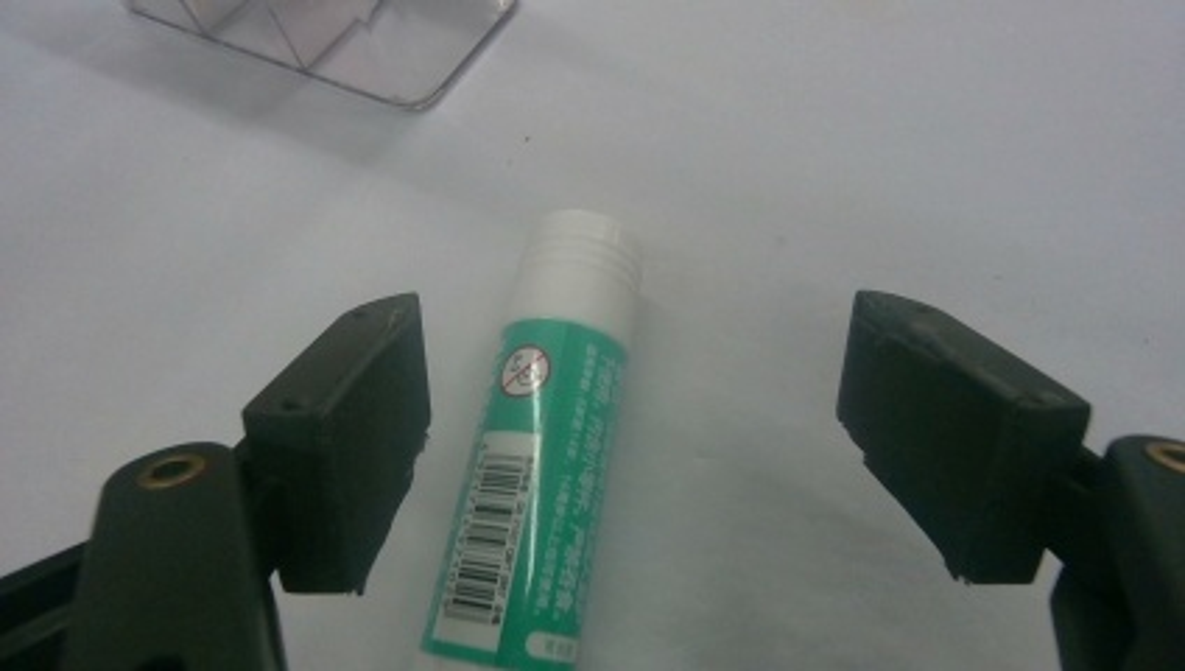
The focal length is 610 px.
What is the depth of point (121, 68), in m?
0.191
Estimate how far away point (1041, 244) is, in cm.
14.3
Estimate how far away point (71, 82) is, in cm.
18.9
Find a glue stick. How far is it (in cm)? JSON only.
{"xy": [512, 588], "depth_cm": 9.0}
